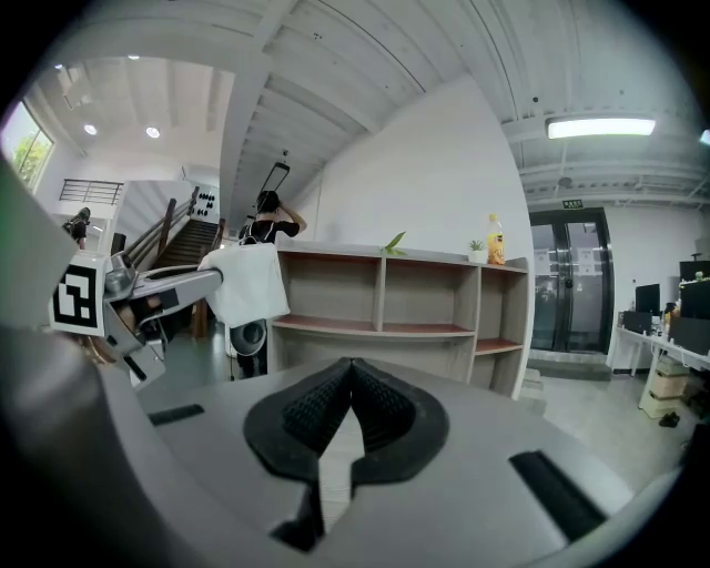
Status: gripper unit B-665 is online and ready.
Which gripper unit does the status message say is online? Unit B-665
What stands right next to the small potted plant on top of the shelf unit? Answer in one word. Bottle
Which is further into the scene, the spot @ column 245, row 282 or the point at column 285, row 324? point at column 285, row 324
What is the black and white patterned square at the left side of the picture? It is a printed square marker, like the kind used for camera tracking.
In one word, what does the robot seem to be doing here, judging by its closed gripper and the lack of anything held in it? Waiting
